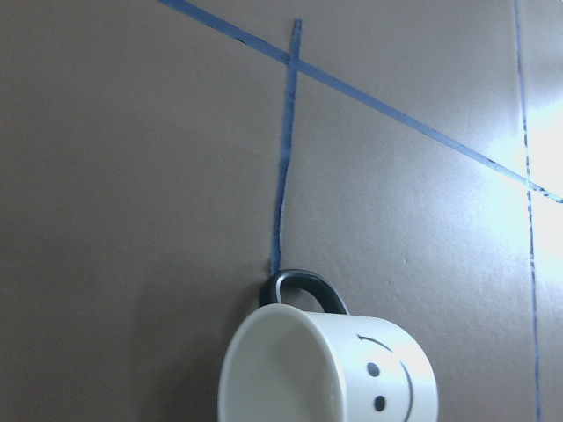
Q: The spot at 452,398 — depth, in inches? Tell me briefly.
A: The camera is separated from the spot at 452,398 by 14.8 in.
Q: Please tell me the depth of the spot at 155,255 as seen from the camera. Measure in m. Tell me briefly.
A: From the viewpoint of this photo, the spot at 155,255 is 0.225 m away.
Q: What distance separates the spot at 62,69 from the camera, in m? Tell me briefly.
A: The spot at 62,69 appears at a camera distance of 0.204 m.
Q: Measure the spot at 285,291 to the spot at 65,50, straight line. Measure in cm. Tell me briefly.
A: The distance from the spot at 285,291 to the spot at 65,50 is 18.8 cm.
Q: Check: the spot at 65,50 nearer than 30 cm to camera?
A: Yep.
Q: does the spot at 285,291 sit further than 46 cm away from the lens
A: Nope.
